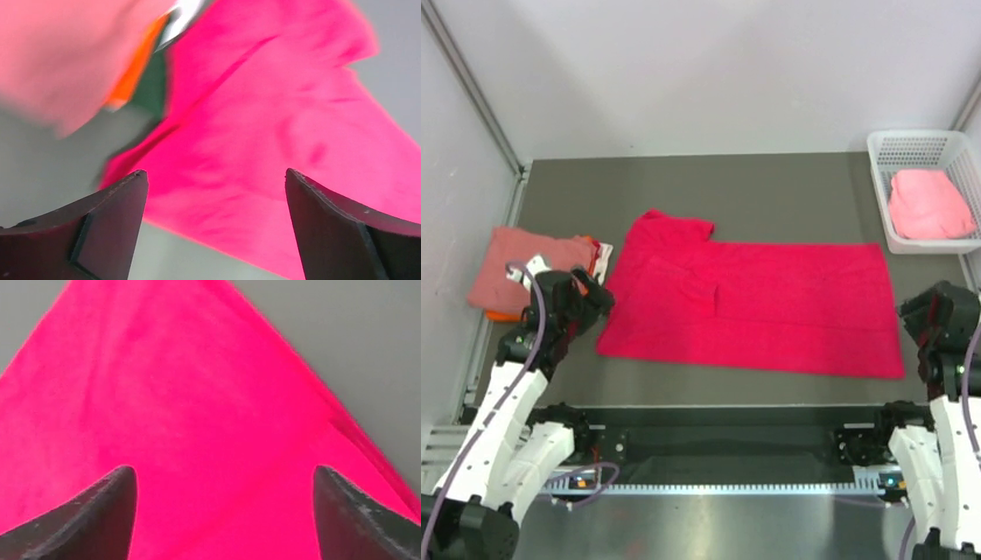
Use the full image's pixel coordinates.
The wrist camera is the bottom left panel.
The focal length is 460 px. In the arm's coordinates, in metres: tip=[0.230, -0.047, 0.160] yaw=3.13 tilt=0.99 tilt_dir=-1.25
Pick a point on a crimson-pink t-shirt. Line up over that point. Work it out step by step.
Crimson-pink t-shirt: pixel (154, 406)
Spot straight below the gripper: (329, 451)
Error right in the picture ≈ -0.128 m
Error up in the picture ≈ 0.029 m
Picture right, in the arm's axes = (cos(yaw), sin(yaw)) = (cos(3.13), sin(3.13)) = (-1.000, 0.012)
Picture up, in the arm's axes = (-sin(yaw), cos(yaw)) = (-0.012, -1.000)
Move = error right × picture right + error up × picture up = -0.128 × (-1.000, 0.012) + 0.029 × (-0.012, -1.000) = (0.128, -0.031) m
Goal = tip + move = (0.230, -0.047) + (0.128, -0.031) = (0.358, -0.078) m
Length of the move = √(0.128² + (-0.031)²) = 0.132 m
Lined up already (within 0.02 m)? 0.132 ≥ 0.02, so no
